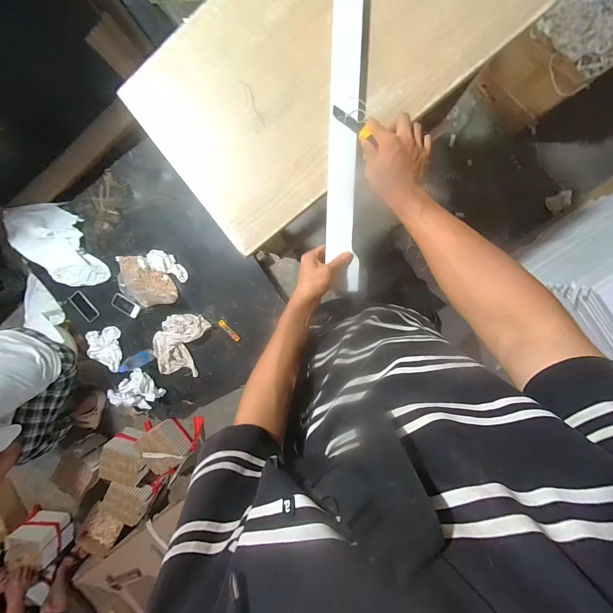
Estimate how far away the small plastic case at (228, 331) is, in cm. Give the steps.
Endpoints: (219, 320), (239, 341)
True size: about 15.5 cm
Size in the image = sqrt((239 - 219)^2 + (341 - 320)^2) = 29 px
Focal length: about 270 px
Distance = focal length * true size / size in the image = 270 * 15.5 / 29 = 144.3 cm
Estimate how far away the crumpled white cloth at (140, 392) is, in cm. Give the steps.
Endpoints: (115, 406), (147, 374)
True size: about 25.2 cm
Size in the image = sqrt((147 - 115)^2 + (406 - 374)^2) = 45 px
Distance = focal length * true size / size in the image = 270 * 25.2 / 45 = 151.2 cm
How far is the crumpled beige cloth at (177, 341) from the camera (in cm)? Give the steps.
Endpoints: (192, 314), (192, 377)
True size: about 33.3 cm
Size in the image = 377 - 314 = 63 px
Distance = focal length * true size / size in the image = 270 * 33.3 / 63 = 142.7 cm
